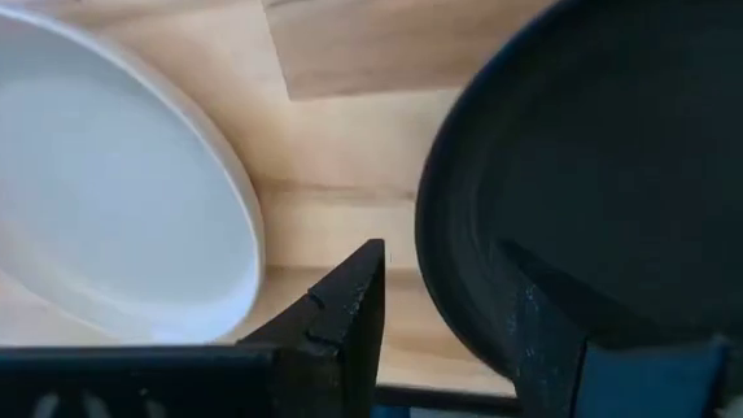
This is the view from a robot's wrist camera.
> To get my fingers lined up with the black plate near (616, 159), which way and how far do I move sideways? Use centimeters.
right by 6.8
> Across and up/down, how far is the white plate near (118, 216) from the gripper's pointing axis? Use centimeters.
left by 16.2, down by 3.9
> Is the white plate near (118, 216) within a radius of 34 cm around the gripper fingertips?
Yes
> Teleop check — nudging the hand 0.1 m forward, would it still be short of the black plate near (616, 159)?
No
